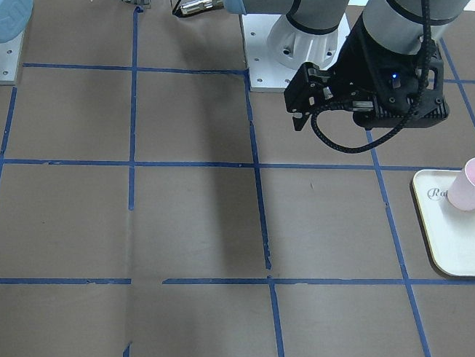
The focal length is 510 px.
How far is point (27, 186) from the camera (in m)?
0.937
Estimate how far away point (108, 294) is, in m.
0.840
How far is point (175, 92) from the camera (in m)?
1.063
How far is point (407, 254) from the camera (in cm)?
90.1
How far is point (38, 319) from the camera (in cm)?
81.5
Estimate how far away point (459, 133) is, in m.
1.043
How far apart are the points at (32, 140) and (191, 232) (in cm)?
36.2
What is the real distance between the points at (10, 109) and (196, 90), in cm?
38.4
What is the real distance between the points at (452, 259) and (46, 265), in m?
0.713
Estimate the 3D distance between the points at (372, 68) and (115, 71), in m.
0.687
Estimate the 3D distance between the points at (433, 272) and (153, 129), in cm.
57.5
